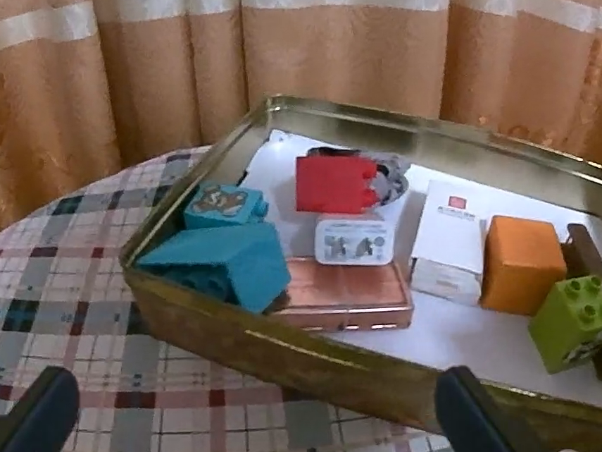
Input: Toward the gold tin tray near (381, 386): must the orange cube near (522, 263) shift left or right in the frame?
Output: left
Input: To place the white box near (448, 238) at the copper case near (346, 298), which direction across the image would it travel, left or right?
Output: left
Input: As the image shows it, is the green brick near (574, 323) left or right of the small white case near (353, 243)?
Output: right
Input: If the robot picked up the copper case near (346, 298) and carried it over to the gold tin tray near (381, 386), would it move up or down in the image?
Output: down
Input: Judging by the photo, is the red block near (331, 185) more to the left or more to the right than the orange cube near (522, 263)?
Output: left
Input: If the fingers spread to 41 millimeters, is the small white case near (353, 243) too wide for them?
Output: nope
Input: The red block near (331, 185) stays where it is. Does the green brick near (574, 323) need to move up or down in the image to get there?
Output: up
